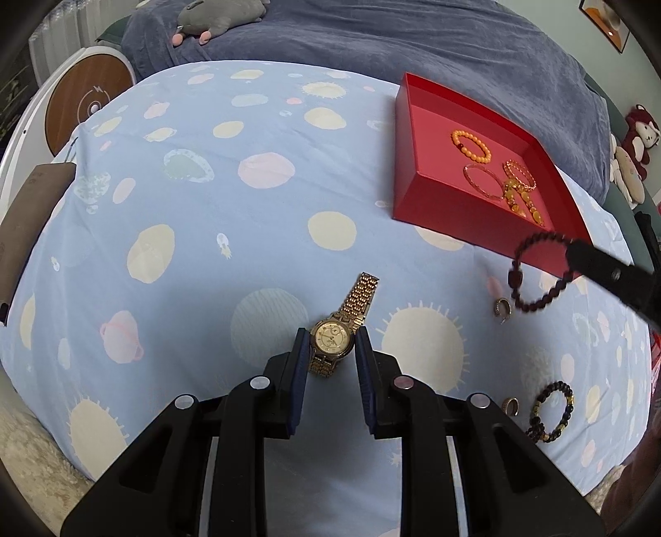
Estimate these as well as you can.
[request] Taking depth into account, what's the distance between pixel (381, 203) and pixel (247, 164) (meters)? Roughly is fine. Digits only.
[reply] 0.12
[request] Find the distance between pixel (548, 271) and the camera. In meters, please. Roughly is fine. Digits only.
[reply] 0.19
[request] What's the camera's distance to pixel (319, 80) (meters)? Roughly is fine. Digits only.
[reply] 0.30
